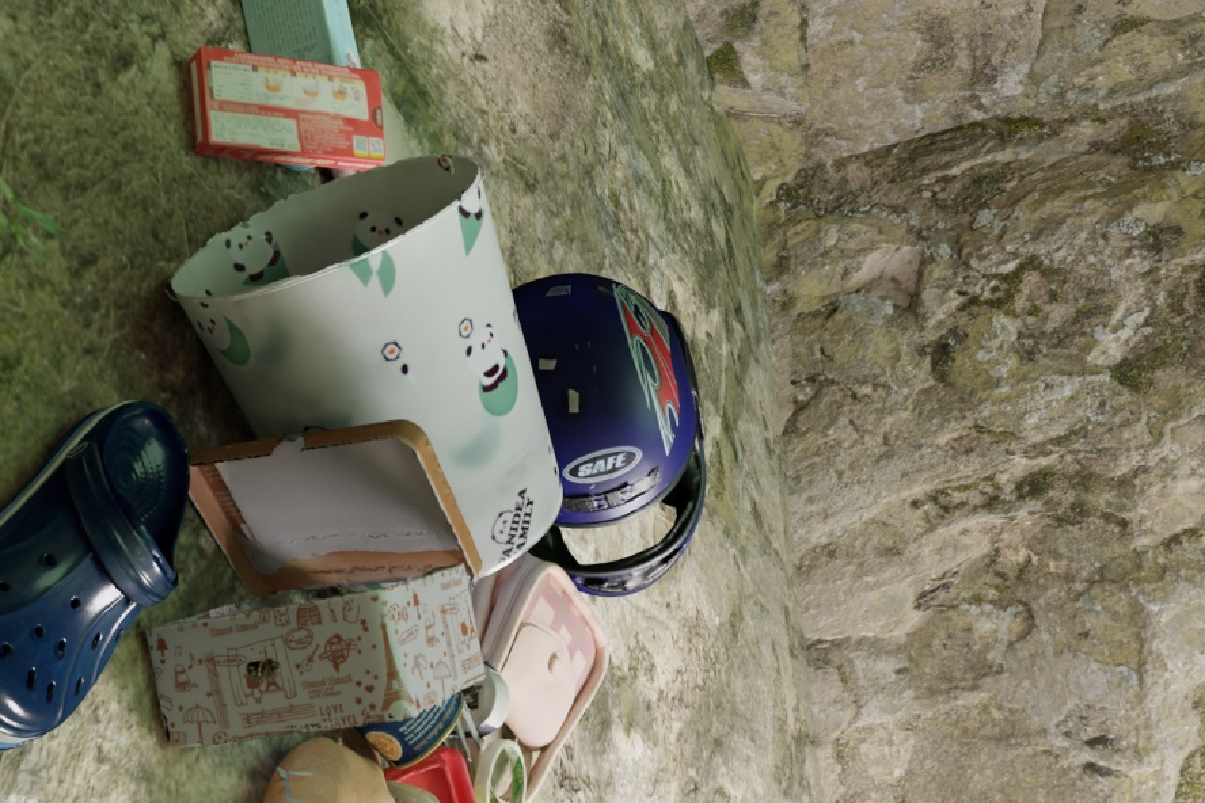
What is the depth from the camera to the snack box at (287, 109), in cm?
95.3
